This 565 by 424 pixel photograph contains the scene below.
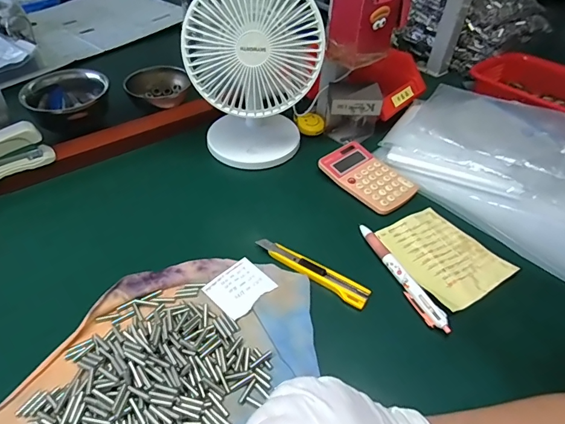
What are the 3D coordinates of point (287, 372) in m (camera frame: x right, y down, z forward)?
(0.003, 0.138, 0.361)

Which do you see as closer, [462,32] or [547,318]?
[547,318]

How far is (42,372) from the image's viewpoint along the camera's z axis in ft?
1.144

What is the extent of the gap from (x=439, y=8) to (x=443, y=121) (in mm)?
328

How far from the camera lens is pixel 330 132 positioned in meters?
0.632

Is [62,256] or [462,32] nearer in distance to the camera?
[62,256]

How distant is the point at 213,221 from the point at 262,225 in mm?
75

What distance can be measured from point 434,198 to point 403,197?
0.044 m

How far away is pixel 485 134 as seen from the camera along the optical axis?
0.562 metres

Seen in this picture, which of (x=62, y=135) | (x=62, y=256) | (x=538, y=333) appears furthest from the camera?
(x=62, y=135)

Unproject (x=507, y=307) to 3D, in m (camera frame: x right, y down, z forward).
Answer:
(0.221, 0.093, 0.431)

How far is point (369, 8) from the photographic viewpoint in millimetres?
479

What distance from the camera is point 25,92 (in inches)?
21.81

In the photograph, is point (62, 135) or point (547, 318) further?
point (62, 135)

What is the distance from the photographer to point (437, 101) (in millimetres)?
608

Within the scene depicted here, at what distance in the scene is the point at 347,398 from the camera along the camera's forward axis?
0.875ft

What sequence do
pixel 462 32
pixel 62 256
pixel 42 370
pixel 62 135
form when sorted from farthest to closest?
pixel 462 32, pixel 62 135, pixel 62 256, pixel 42 370

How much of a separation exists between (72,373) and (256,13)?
0.432 metres

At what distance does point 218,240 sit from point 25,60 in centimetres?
51.9

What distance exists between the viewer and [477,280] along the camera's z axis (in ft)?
1.470

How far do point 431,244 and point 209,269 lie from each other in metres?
0.253

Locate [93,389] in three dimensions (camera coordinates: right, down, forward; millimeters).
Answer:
(-154, 144, 326)

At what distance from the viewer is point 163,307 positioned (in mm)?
401
